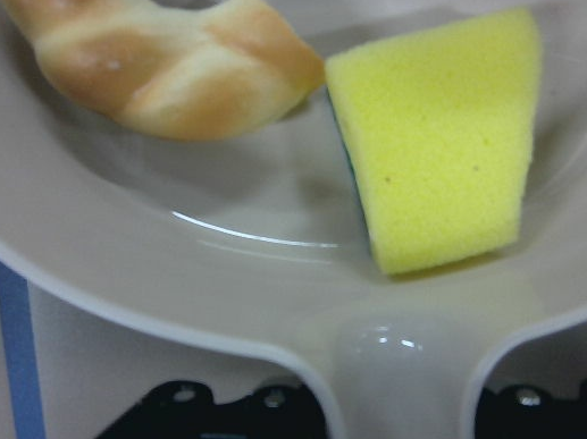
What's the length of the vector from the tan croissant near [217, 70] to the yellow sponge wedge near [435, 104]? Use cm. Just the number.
5.7
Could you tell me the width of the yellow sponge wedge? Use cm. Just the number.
4.9
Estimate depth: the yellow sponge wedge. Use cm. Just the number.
14.0
